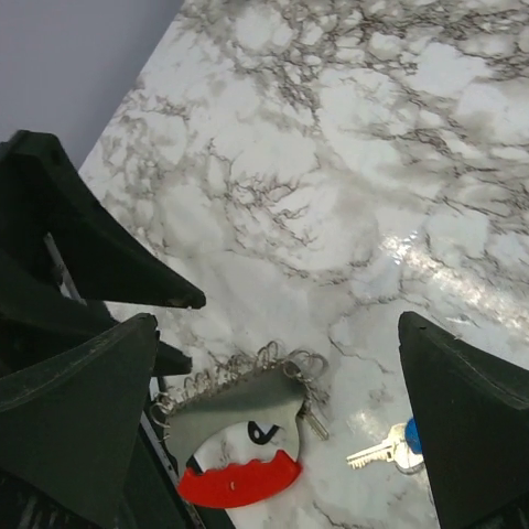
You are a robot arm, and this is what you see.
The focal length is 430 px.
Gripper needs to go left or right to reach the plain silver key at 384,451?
Right.
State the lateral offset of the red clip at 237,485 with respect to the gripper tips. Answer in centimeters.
Left: 3.4 cm.
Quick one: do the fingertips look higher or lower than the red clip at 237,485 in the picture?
Higher.
